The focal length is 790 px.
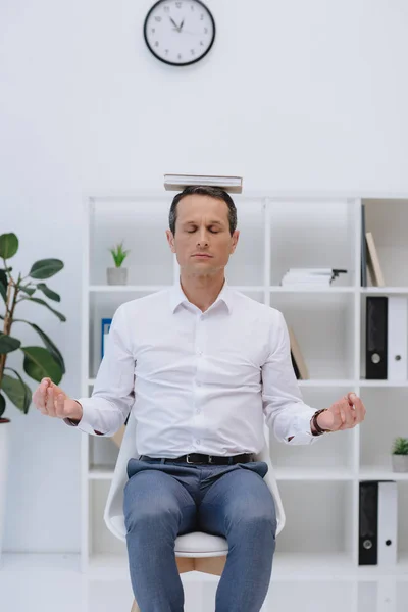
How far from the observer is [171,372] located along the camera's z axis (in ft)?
7.33

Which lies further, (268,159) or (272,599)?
(268,159)

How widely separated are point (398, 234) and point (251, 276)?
28.1 inches

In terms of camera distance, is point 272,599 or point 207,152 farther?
point 207,152

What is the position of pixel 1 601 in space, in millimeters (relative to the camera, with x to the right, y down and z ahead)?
(-755, 1101, 2945)

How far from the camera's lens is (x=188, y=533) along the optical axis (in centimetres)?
208

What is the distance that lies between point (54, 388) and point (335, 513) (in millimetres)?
2095

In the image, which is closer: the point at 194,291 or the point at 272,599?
the point at 194,291

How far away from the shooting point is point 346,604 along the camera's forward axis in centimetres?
293

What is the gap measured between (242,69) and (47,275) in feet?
4.35

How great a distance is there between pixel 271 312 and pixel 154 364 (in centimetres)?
39

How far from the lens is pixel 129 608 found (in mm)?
2900

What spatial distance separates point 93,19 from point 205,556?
2.62 m

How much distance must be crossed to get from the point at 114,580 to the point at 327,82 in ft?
7.86

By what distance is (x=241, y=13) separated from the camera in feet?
12.0

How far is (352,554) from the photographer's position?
132 inches

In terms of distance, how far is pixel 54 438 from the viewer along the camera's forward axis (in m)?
3.66

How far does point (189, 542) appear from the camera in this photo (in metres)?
2.01

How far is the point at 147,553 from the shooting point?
1.86m

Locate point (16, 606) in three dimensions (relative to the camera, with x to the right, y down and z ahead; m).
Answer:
(-0.68, 1.10, 2.88)

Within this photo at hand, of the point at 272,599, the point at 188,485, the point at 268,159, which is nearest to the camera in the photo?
the point at 188,485

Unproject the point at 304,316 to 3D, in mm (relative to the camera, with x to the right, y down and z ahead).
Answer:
(463, 49, 3645)

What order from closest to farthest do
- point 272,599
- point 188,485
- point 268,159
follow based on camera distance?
point 188,485 → point 272,599 → point 268,159
